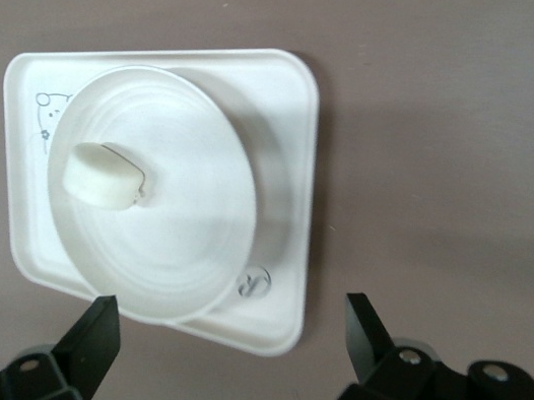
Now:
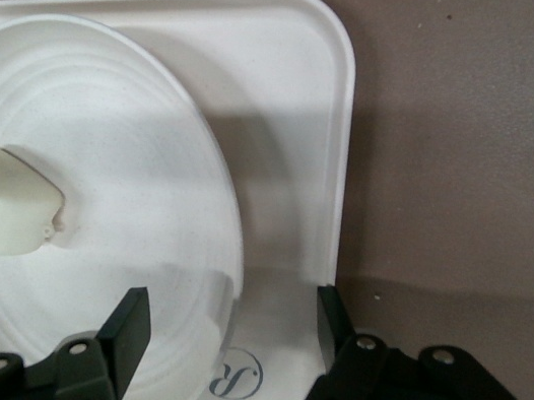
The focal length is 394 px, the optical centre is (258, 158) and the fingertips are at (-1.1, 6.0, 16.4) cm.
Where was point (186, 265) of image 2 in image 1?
[222, 214]
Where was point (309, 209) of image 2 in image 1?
[295, 176]
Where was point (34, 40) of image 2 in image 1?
[125, 79]
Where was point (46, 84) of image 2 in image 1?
[131, 104]
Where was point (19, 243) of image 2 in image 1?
[122, 202]
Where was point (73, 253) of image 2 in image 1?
[151, 210]
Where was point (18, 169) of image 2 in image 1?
[116, 157]
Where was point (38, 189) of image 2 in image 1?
[129, 170]
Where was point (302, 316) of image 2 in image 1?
[292, 247]
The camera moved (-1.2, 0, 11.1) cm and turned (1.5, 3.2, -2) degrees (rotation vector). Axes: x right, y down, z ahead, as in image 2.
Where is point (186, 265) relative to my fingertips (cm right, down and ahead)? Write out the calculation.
Match in image 1: (222, 214)
Lens distortion: small
Without the rotation = (222, 214) rotated by (-1.5, -3.2, 2) degrees = (197, 223)
Parallax in y = 223 − 265 = -42 px
Pixels from centre = 223 − 158 = 65 px
Depth = (focal length × move down − pixels from centre × move ahead) ÷ parallax = (394 × 0 − 65 × 11.1) ÷ (-42) = (0 − 721.5) ÷ (-42) = -721.5 ÷ (-42) = 17.2 cm
Right of the camera = (x − centre x) × depth ÷ focal length = (186 − 258) × 17.2 ÷ 394 = -3.1 cm
Down from the camera = (y − centre y) × depth ÷ focal length = (265 − 158) × 17.2 ÷ 394 = 4.7 cm
Offset = (right, down, depth) − fingertips = (-3.1, 4.7, 17.2) − (-1.1, 6.0, 16.4) = (-2.0, -1.3, 0.8) cm
Is that point where the fingertips would close? maybe
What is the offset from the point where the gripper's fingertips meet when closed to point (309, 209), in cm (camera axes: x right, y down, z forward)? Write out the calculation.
Match in image 1: (295, 176)
Lens distortion: small
Without the rotation = (295, 176) rotated by (-1.5, -3.2, 2) degrees = (272, 187)
Parallax in x = 272 − 309 = -37 px
Pixels from centre = 272 − 258 = 14 px
Depth = (focal length × move right − pixels from centre × move ahead) ÷ parallax = (394 × (-1.2) − 14 × 11.1) ÷ (-37) = (-472.8 − 155.4) ÷ (-37) = -628.2 ÷ (-37) = 17.0 cm
Right of the camera = (x − centre x) × depth ÷ focal length = (309 − 258) × 17.0 ÷ 394 = 2.2 cm
Down from the camera = (y − centre y) × depth ÷ focal length = (209 − 158) × 17.0 ÷ 394 = 2.2 cm
Offset = (right, down, depth) − fingertips = (2.2, 2.2, 17.0) − (-1.1, 6.0, 16.4) = (3.3, -3.8, 0.6) cm
Is that point where the fingertips would close? no
